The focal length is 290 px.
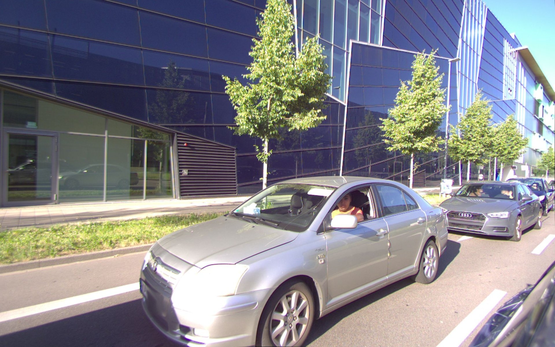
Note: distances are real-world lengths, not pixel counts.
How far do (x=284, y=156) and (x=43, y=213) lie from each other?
10.2 meters

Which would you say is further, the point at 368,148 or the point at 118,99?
the point at 368,148

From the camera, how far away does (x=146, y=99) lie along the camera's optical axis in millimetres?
10684

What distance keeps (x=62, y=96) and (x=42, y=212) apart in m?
3.55

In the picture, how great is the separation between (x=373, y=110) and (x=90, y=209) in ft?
59.7

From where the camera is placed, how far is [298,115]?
877 centimetres

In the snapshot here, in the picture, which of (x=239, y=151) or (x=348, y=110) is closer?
(x=239, y=151)

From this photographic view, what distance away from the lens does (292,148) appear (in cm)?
1554

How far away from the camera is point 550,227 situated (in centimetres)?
867

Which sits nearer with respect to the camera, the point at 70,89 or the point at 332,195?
the point at 332,195

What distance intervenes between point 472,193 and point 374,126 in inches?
490

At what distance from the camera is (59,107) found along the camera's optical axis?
1068 cm

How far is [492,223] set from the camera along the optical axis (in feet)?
21.9

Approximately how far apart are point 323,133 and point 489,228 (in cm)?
1115

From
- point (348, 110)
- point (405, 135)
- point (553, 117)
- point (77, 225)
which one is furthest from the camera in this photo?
point (553, 117)

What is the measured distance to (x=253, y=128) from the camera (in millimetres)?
8463

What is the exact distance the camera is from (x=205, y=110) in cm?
1222

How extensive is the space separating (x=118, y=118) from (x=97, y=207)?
331cm

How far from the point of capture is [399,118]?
1524 cm

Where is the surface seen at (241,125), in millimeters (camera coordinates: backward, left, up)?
(-8669, 980, 1290)

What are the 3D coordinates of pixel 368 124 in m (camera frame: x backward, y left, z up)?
(-20.19, -6.70, 3.09)

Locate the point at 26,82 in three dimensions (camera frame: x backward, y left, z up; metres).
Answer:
(-8.51, 7.32, 2.50)

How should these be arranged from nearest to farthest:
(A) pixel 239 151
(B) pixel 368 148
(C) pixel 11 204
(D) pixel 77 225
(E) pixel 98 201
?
1. (D) pixel 77 225
2. (C) pixel 11 204
3. (E) pixel 98 201
4. (A) pixel 239 151
5. (B) pixel 368 148
